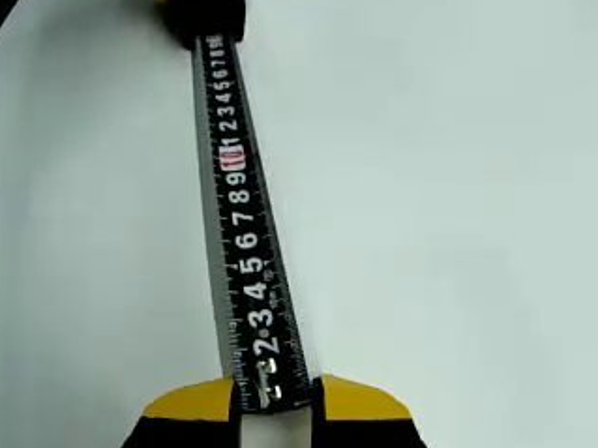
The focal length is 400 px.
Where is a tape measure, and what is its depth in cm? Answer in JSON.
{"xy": [250, 291], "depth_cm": 13.6}
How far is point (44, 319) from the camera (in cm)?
13.5
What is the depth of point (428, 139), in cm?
18.6
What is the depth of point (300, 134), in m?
0.187
